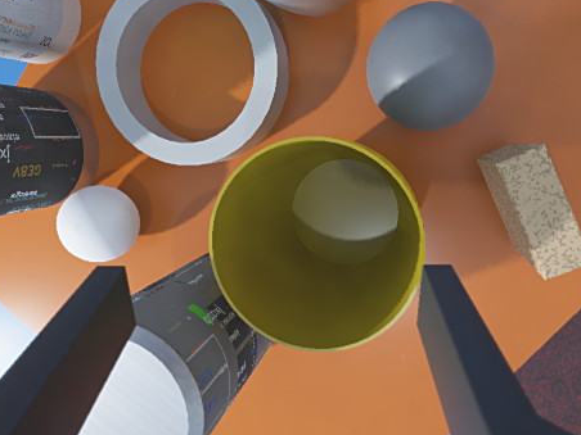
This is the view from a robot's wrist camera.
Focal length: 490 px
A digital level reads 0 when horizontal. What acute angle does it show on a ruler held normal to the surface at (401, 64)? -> 65 deg
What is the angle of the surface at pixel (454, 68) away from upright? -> 69 deg
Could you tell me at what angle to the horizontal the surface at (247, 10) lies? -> 0 deg
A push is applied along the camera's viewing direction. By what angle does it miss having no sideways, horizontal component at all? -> 16 deg
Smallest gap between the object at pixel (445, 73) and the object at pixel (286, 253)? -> 1.8 cm
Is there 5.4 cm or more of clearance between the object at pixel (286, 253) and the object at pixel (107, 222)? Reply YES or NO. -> YES
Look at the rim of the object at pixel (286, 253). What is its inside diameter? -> 7.7 cm
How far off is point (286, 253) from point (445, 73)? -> 11.5 cm
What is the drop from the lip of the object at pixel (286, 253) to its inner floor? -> 8.7 cm
